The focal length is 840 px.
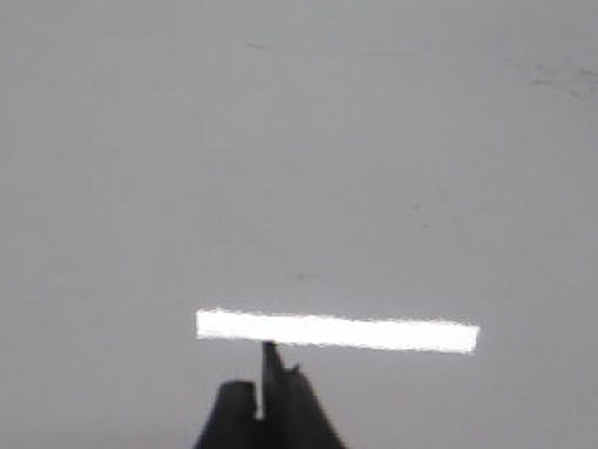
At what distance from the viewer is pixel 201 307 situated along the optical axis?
1.116ft

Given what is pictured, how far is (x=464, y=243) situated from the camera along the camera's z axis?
0.346 meters

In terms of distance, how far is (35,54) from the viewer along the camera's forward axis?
1.166 feet

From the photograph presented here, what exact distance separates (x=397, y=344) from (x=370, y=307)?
1.8 centimetres

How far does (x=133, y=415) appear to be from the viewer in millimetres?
333

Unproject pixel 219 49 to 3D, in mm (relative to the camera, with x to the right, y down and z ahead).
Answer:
(-34, -75, 357)

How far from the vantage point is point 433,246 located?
346mm

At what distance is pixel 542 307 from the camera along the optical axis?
34.3cm

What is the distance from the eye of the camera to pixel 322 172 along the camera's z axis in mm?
350

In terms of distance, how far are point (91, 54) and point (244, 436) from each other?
11.42 inches

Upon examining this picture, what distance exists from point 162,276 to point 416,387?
11.0 cm

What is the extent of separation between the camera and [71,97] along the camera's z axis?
35.3 cm

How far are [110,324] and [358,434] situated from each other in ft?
0.352

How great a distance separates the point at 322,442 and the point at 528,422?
10.31 inches

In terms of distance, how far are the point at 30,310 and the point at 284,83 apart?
140mm

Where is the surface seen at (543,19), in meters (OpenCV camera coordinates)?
(0.102, -0.086, 0.362)

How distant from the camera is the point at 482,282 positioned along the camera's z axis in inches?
13.54

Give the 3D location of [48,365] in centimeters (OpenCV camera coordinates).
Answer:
(-10.0, 5.6, 33.5)
